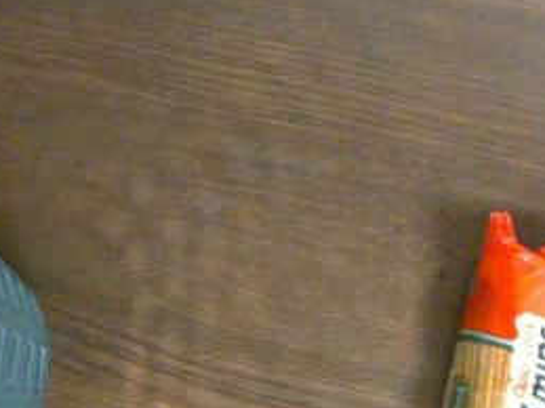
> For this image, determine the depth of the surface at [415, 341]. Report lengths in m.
0.375 m
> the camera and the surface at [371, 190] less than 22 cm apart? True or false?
False
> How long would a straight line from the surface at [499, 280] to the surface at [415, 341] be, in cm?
6.0 cm
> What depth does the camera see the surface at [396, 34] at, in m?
0.437 m
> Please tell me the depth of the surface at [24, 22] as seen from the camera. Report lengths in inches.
17.5 in
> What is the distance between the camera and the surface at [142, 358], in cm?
37.5 cm
